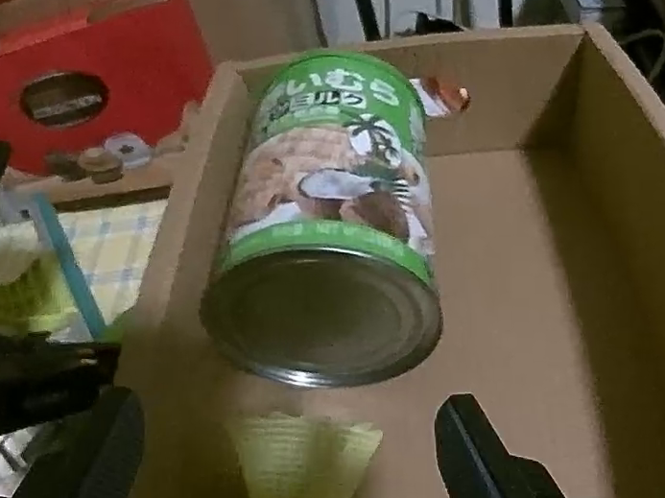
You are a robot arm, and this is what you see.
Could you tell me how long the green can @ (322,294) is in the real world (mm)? Approximately 168 mm.
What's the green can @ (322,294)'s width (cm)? roughly 8.6 cm
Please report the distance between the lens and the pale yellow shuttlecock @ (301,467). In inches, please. I'd say 8.3 in.
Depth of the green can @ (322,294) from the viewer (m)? It's about 0.232 m away.
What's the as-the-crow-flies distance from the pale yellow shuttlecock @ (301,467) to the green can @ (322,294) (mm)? My estimate is 68 mm.
